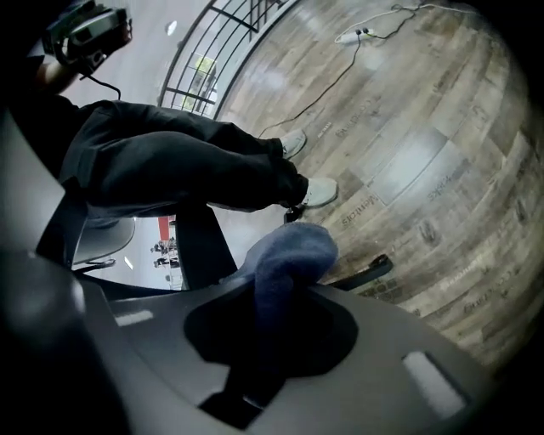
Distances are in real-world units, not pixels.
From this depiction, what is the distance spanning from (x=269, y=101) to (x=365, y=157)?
864 millimetres

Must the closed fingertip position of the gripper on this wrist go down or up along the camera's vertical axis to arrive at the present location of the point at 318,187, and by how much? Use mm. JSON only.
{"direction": "up", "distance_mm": 170}

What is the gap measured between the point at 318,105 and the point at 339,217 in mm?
564

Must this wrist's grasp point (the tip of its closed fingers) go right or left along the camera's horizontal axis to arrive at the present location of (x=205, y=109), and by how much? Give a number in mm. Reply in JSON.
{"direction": "left", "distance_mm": 1230}

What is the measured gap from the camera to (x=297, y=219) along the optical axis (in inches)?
22.85

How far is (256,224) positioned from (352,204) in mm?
659

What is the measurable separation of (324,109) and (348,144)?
24.8 cm

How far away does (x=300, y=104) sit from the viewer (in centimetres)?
58.8

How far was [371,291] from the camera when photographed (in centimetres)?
35.4

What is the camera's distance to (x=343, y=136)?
43.9 cm

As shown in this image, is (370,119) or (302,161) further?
(302,161)

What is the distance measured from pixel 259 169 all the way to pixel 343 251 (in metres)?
0.402

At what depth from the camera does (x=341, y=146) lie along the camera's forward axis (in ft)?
1.471

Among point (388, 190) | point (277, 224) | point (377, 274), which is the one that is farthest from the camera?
point (277, 224)

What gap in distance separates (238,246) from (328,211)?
2.882 feet

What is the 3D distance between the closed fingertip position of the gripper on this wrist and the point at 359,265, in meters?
0.435

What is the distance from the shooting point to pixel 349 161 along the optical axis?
428 millimetres

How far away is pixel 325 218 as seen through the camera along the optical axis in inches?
19.33

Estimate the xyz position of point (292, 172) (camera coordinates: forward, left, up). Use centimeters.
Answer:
(44.8, -6.5, 16.3)

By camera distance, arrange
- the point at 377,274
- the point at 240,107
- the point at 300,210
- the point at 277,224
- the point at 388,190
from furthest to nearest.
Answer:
the point at 240,107, the point at 277,224, the point at 300,210, the point at 388,190, the point at 377,274

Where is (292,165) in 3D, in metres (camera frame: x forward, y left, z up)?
(0.463, -0.068, 0.196)

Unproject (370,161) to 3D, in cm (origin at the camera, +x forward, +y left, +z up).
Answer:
(37.8, -34.1, 20.2)

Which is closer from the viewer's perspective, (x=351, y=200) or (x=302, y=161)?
(x=351, y=200)

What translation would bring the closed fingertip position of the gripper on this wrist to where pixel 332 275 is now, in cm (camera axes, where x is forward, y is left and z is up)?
(34.8, -23.3, -17.6)

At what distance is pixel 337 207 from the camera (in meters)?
0.460

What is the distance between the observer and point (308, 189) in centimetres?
49.7

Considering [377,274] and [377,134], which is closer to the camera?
[377,274]
